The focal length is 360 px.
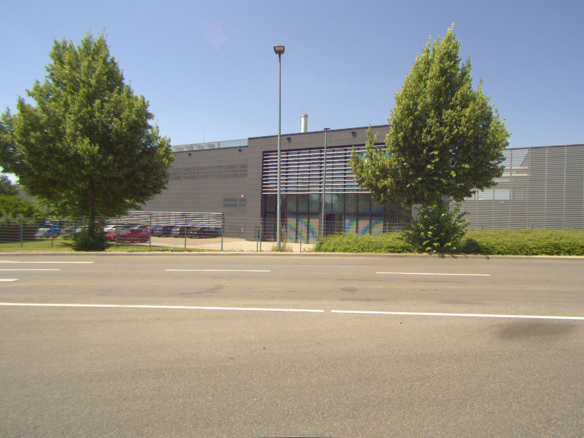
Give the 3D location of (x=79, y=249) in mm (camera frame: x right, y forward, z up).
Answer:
(-8382, 14328, -1168)

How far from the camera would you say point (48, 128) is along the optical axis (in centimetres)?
1517

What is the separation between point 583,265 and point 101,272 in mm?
13661

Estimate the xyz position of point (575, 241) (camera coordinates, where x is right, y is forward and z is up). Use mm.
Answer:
(13095, 16378, -999)

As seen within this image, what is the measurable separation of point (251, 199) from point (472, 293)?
3638cm

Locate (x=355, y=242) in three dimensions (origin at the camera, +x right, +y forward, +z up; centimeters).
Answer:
(342, 1918, -121)

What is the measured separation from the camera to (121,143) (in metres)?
16.8

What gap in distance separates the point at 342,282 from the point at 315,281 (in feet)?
2.33

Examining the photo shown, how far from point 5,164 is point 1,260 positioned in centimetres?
711

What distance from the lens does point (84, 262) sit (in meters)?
10.9

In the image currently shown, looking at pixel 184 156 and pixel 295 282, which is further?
pixel 184 156

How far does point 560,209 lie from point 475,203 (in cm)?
627

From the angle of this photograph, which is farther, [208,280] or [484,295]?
[208,280]

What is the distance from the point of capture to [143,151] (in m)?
18.6

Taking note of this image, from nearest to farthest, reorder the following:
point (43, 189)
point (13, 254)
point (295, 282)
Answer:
1. point (295, 282)
2. point (13, 254)
3. point (43, 189)

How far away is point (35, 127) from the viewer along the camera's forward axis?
48.8 feet

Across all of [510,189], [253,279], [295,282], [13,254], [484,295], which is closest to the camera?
[484,295]

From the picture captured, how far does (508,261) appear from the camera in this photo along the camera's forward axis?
11.3 meters

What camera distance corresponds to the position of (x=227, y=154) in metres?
48.2

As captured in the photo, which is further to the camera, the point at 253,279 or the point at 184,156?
the point at 184,156

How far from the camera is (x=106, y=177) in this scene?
16.7 m

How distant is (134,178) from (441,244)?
1400 centimetres

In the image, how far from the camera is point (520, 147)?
3045 cm
